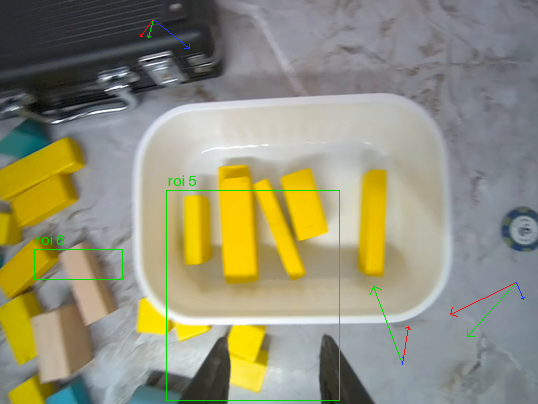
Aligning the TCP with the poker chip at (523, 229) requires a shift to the right.
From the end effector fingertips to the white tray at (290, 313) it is 9.6 cm.
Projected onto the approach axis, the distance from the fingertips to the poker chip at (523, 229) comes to 14.3 cm.
